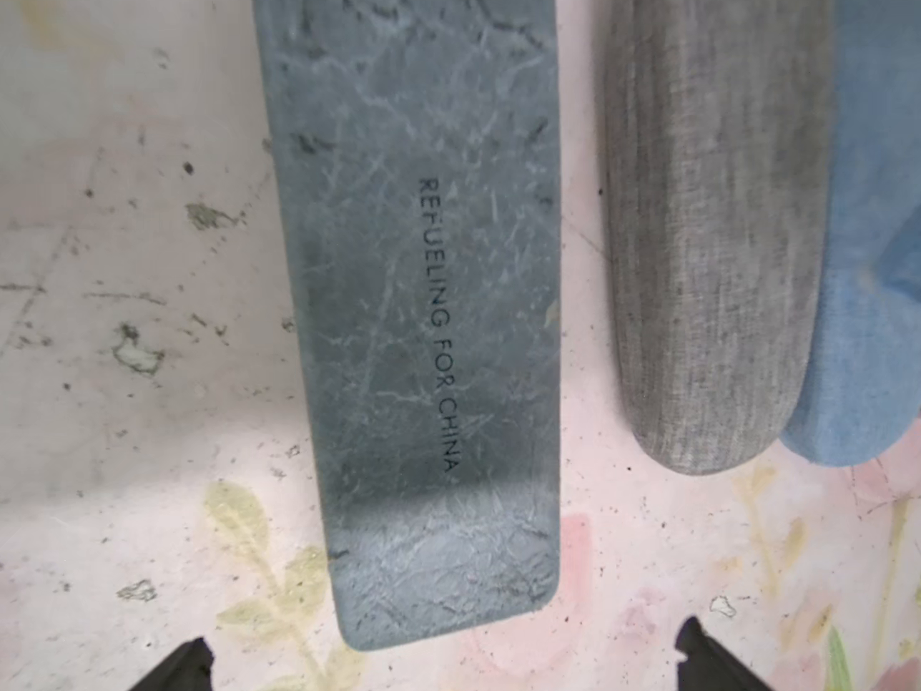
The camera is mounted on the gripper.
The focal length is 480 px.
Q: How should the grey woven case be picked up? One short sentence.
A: Grip it gently across its narrow sides, avoiding the blue item beside it.
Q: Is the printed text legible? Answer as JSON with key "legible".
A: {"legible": true}
Q: How far does the grey woven oval case near (714, 274) sit from the gripper fingertips (centimeters)?
A: Approximately 11.8 cm.
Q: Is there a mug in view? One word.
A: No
Q: How would you describe where the slate textured flat case near (423, 311) is, relative to the fingers, on all three gripper axes (centimeters)?
A: 0.6 cm left, 5.4 cm up, 4.6 cm forward.
